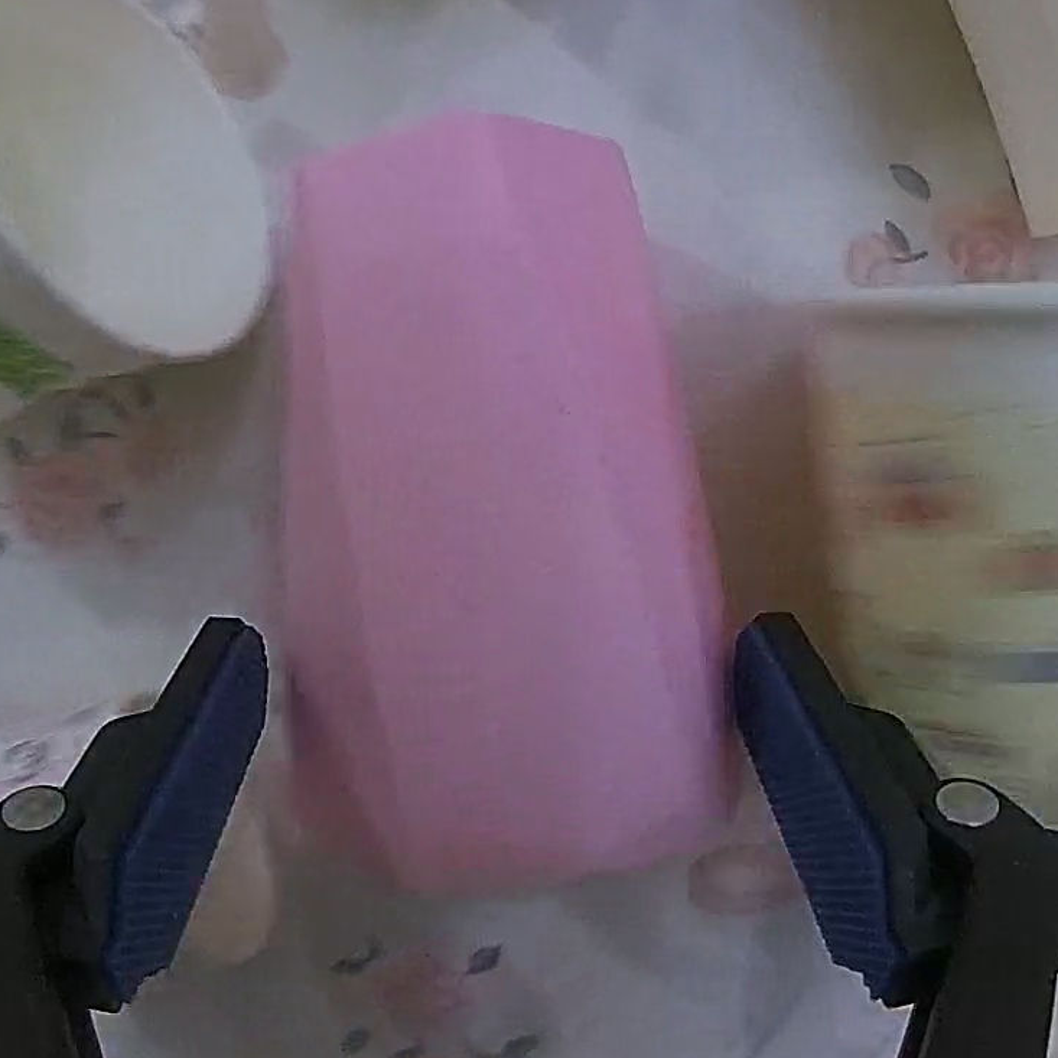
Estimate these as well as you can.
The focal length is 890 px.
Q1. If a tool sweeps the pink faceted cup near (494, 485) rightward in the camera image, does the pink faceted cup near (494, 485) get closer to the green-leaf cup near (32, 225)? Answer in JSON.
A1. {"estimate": "no"}

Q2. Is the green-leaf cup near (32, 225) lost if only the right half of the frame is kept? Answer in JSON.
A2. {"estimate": "yes"}

